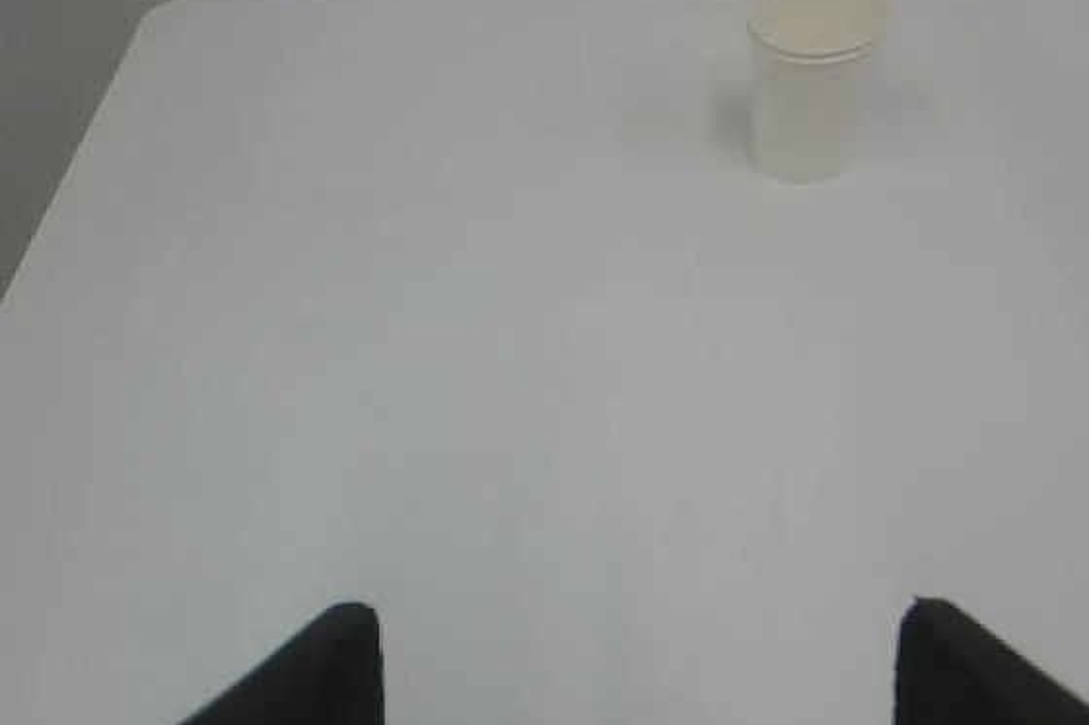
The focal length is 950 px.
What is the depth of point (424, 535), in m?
0.396
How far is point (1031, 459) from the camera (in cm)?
40.9
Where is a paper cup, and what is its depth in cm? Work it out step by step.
Location: (811, 88)
Endpoints: (753, 85), (868, 85)
Span in pixels = 868 - 753 = 115 px
Physical span ~ 5.8 cm
Depth = focal length * physical span / span in pixels = 950 * 5.8 / 115 = 47.9 cm
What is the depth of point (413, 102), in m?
0.591
